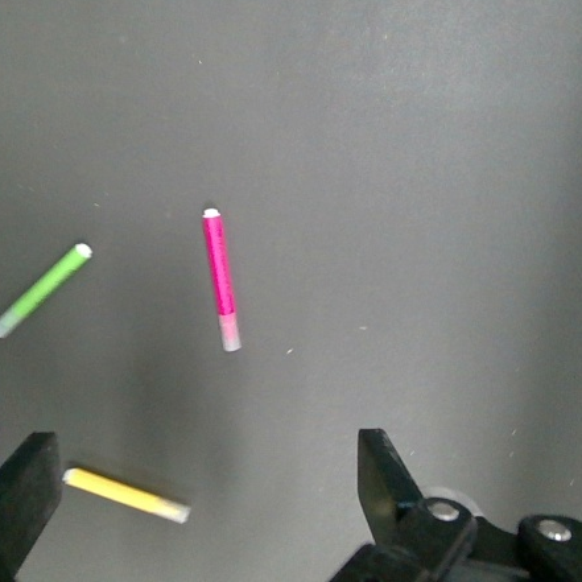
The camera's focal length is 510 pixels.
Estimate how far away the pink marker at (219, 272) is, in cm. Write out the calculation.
Real size ≈ 13.6 cm
Endpoints: (210, 208), (232, 350)
Size in the image = √((232 − 210)² + (350 − 208)²) = 144 px
Depth = focal length × real size ÷ size in the image = 510 × 13.6 ÷ 144 = 48.2 cm
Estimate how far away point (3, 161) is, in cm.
47.8
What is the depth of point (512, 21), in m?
0.411
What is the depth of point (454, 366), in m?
0.470
